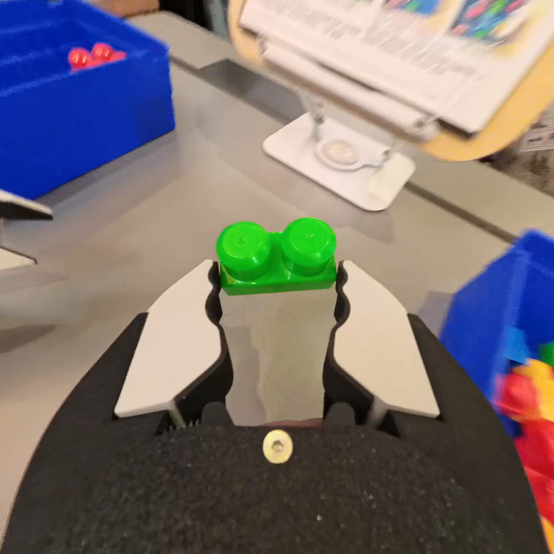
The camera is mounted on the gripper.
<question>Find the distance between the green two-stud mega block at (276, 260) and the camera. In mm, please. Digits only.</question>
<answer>128</answer>
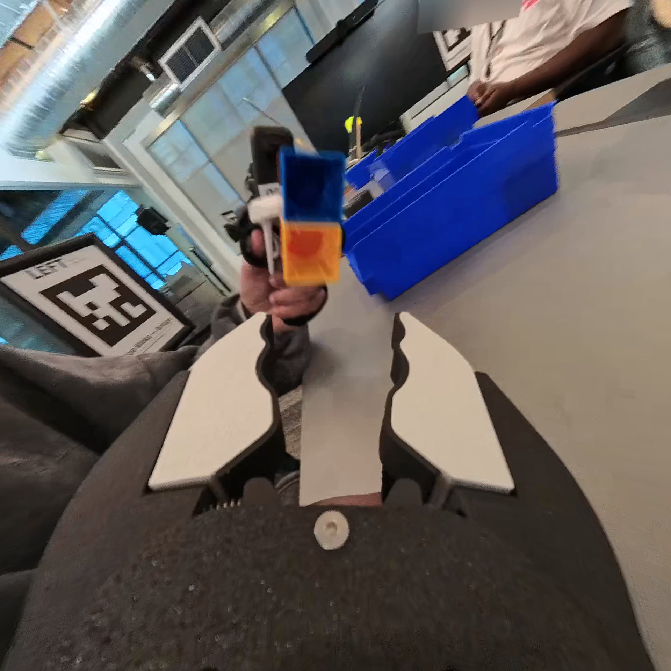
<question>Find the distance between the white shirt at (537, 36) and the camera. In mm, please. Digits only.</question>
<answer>938</answer>
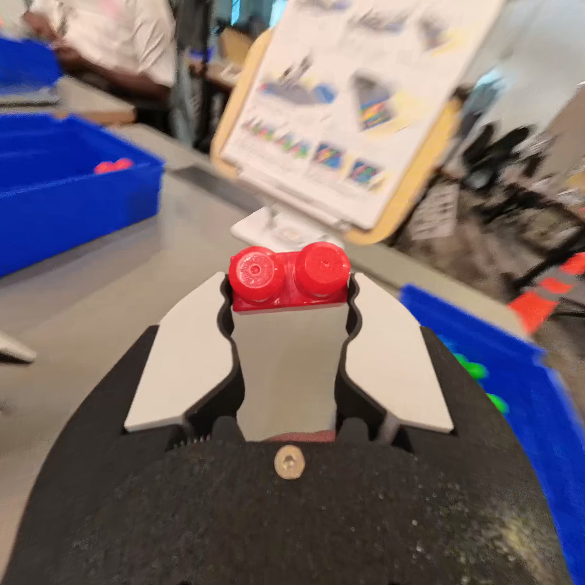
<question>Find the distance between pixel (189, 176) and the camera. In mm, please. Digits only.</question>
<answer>631</answer>
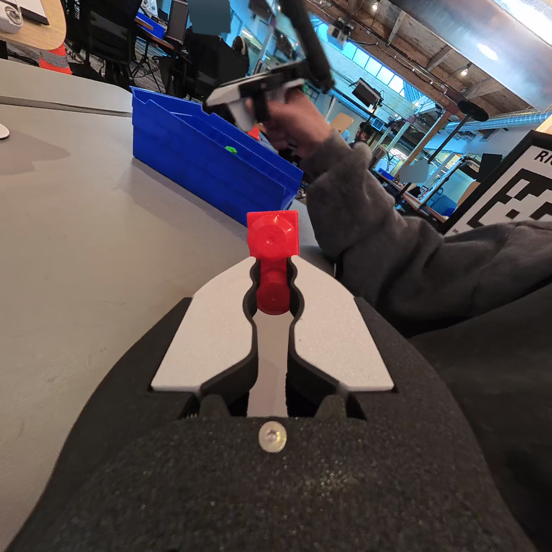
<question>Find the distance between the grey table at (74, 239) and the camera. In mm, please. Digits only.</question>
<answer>235</answer>
